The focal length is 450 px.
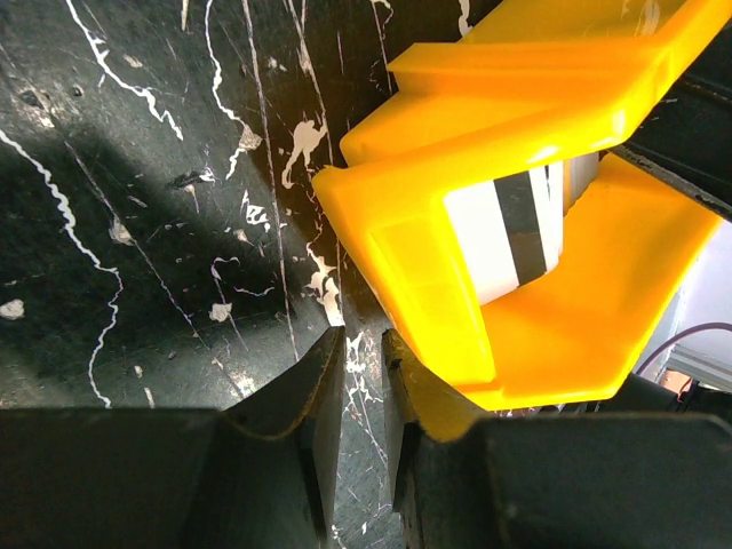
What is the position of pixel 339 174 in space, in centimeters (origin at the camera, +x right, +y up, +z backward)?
(-0.7, 2.4, -10.3)

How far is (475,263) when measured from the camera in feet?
0.563

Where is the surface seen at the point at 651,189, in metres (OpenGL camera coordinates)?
(0.134, 0.042, -0.208)

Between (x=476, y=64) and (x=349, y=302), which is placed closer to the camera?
(x=476, y=64)

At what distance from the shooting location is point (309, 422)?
0.071m

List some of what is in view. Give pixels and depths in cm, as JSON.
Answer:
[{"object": "tray", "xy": [572, 333], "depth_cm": 17.4}]

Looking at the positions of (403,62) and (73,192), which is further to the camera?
(403,62)

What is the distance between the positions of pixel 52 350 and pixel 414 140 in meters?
0.101

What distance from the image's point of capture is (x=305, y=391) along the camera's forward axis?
88 millimetres

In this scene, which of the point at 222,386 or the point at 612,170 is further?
the point at 612,170

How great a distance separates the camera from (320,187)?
0.350ft

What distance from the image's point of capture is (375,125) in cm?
12.5

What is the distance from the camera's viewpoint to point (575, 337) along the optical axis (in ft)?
0.566

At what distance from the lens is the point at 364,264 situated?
12.1 cm

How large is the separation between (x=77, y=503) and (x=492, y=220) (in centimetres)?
15.7

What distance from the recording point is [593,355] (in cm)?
16.6

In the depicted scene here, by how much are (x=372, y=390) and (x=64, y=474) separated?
170 mm

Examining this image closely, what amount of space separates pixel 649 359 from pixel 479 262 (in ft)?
1.815
